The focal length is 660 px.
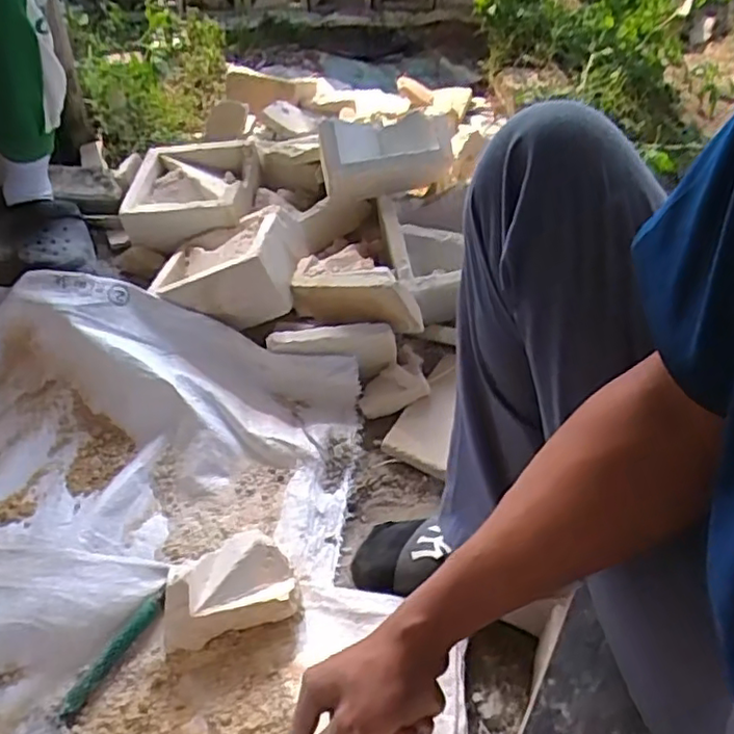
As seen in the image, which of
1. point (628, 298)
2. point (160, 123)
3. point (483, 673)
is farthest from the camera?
point (160, 123)

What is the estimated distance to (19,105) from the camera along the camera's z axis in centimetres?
88.8

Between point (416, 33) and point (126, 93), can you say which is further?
point (416, 33)

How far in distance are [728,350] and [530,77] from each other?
1628 mm

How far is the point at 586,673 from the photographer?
55.4cm

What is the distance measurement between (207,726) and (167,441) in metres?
0.346

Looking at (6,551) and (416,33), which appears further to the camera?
(416,33)

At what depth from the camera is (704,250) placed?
1.126 feet

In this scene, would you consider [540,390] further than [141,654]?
No

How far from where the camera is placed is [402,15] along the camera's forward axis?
2.421 metres

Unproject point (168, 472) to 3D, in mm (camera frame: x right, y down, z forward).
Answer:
(-248, 132, 823)

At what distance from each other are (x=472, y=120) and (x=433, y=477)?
1.146 m

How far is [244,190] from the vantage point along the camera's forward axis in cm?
115.5

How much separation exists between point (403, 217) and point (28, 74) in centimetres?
55.4

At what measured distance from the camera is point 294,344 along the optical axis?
89.9 cm

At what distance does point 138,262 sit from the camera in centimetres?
110.8

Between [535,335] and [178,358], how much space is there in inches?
22.24

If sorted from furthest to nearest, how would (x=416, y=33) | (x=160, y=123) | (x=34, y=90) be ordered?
(x=416, y=33)
(x=160, y=123)
(x=34, y=90)

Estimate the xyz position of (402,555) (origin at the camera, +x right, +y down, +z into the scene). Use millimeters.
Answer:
(39, 204, 713)

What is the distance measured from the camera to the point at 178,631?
2.178 feet

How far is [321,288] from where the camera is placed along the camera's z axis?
0.941m

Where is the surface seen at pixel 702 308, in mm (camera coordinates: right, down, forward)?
(175, -31, 344)

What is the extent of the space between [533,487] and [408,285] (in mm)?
542
